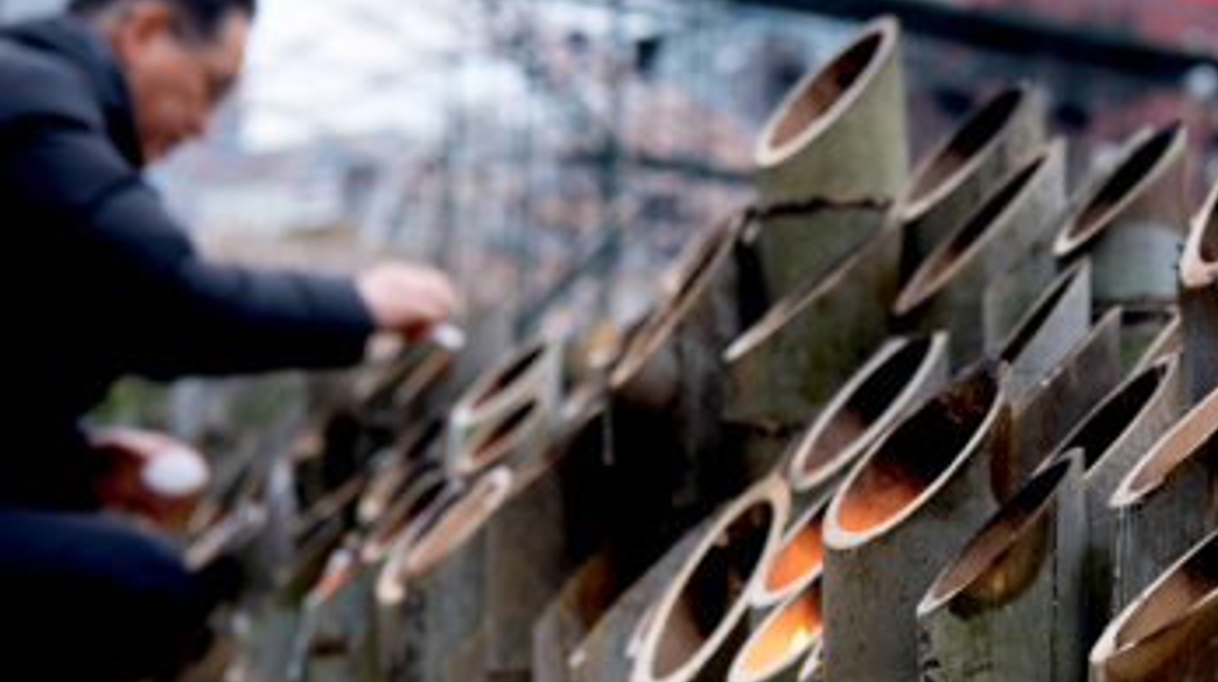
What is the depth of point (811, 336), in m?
3.082
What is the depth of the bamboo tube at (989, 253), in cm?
296.1
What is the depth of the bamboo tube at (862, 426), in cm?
267.4
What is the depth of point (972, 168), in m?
3.262
